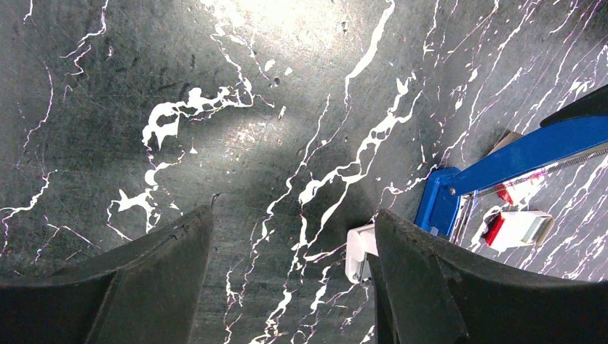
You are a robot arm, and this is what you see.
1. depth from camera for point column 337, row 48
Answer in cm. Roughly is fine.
18 cm
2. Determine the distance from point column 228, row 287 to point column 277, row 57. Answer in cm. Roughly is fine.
17 cm
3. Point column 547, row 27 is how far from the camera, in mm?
235 mm
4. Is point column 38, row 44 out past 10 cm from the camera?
Yes
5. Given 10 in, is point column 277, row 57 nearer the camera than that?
Yes
